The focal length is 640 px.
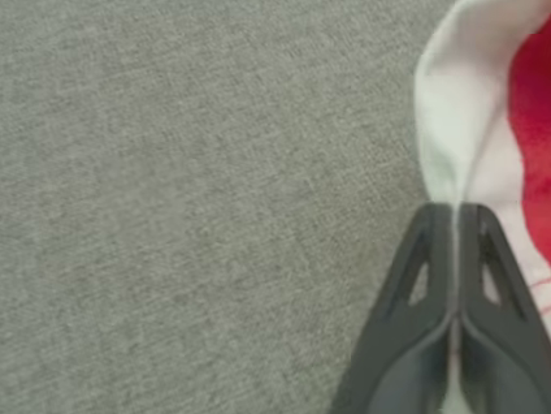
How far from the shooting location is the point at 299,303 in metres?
0.13

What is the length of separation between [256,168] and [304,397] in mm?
56

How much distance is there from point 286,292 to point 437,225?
4.9cm

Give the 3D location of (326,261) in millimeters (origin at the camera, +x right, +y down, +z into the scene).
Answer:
(11, 11, 138)

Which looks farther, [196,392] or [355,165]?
[355,165]

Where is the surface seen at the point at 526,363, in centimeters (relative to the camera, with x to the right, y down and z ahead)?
(2.8, 1.8, 6.7)

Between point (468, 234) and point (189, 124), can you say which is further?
point (189, 124)

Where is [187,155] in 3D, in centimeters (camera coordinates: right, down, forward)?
(-2.0, -1.2, 16.0)

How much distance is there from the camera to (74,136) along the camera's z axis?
0.554 ft

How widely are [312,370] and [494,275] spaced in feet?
0.17

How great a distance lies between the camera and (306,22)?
0.602 ft

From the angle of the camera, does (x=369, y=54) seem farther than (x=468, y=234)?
Yes

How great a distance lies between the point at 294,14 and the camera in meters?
0.19

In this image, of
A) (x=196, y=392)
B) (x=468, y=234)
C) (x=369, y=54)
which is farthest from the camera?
(x=369, y=54)

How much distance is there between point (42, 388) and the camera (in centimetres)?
13.2

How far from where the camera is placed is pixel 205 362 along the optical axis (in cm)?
12.9

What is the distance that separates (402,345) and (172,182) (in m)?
0.09

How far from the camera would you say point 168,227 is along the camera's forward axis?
0.15 meters

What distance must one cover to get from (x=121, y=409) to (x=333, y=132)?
0.250 ft

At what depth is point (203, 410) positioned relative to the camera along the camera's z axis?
0.12 meters

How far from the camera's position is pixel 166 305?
0.14m

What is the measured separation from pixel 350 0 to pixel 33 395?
0.425ft

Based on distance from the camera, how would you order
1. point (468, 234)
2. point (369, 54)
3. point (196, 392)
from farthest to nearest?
point (369, 54), point (196, 392), point (468, 234)
